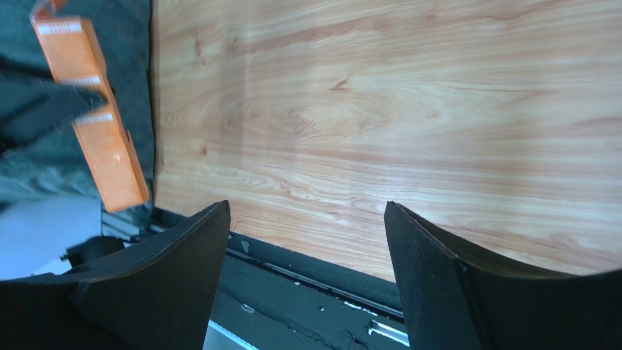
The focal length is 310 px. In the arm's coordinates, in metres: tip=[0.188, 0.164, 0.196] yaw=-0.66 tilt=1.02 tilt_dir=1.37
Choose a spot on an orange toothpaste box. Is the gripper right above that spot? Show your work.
Orange toothpaste box: pixel (65, 33)
Where the gripper would land: (422, 189)
Error right in the picture ≈ -0.191 m
Error up in the picture ≈ 0.122 m
Picture right, in the arm's axes = (cos(yaw), sin(yaw)) = (cos(-0.66), sin(-0.66)) = (0.790, -0.613)
Picture up, in the arm's axes = (-sin(yaw), cos(yaw)) = (0.613, 0.790)
Move = error right × picture right + error up × picture up = -0.191 × (0.790, -0.613) + 0.122 × (0.613, 0.790) = (-0.076, 0.213) m
New position = tip + move = (0.188, 0.164) + (-0.076, 0.213) = (0.112, 0.377) m
Length of the move = √((-0.076)² + 0.213²) = 0.226 m
Lined up (within 0.02 m)? 0.226 ≥ 0.02, so no
